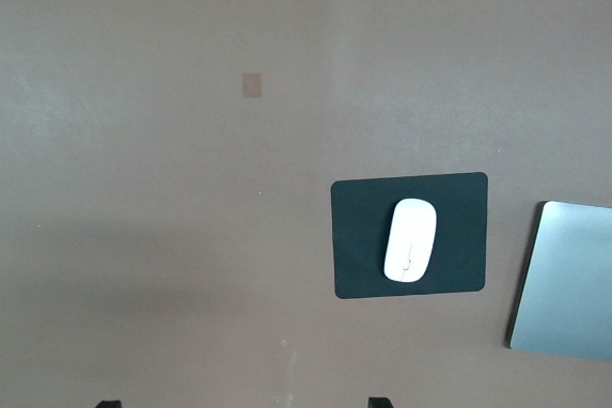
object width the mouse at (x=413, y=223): 2.3 inches
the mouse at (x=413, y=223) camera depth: 21.1 inches
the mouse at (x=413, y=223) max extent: 4.4 inches
